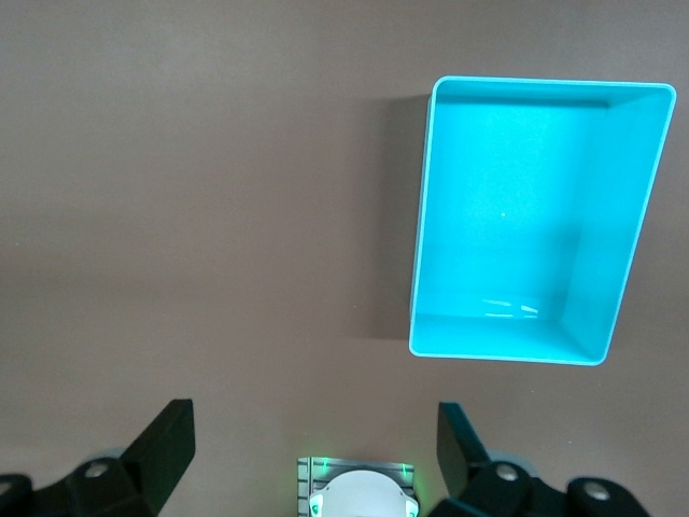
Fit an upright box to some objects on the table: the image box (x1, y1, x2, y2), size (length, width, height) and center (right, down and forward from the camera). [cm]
1. blue plastic bin: [410, 76, 676, 365]; [31.9, 22.4, 10.5]; [21.1, -4.1, 50.6] cm

